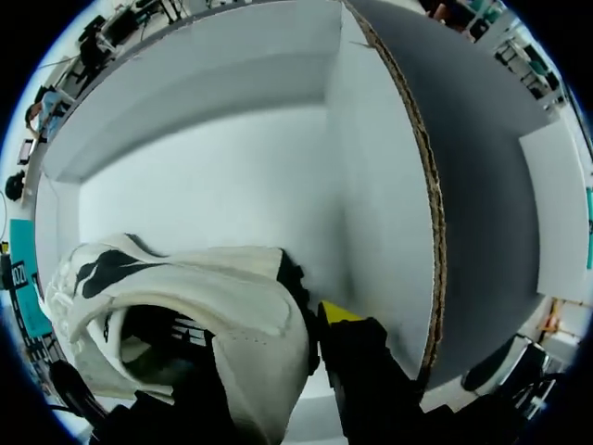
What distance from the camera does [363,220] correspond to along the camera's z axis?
0.118 metres

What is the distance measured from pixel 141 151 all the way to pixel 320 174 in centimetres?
19.1

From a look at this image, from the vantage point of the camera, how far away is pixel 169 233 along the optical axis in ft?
0.478

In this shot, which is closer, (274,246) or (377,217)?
(377,217)

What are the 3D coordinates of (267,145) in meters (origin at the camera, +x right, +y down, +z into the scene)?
(-0.025, -0.067, 0.146)

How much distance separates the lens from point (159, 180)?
5.81 inches

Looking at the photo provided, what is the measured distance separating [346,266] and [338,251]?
0.043ft

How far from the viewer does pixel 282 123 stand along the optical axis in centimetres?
14.6

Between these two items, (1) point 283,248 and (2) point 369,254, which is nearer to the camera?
(2) point 369,254

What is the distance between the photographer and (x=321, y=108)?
0.479ft

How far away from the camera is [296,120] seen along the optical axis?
14.6cm

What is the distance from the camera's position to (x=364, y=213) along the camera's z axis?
11.4 centimetres

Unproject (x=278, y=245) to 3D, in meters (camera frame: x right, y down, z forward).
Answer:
(-0.014, 0.012, 0.143)

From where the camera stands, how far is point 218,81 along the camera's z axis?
10.2 cm

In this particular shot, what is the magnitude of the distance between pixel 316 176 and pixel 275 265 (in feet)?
0.237

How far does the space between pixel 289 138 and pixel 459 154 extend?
0.177 metres

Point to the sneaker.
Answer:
[185,278]
